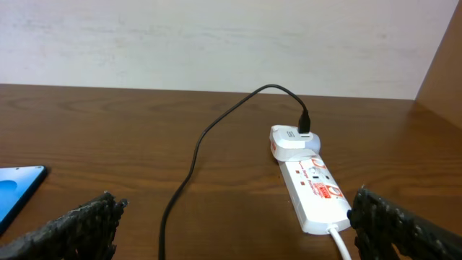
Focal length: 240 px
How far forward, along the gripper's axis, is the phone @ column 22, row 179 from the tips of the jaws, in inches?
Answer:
7.1 in
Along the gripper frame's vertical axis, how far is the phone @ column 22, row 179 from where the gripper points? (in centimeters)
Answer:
11.9 cm down
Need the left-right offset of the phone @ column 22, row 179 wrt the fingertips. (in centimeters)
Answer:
27.8 cm left
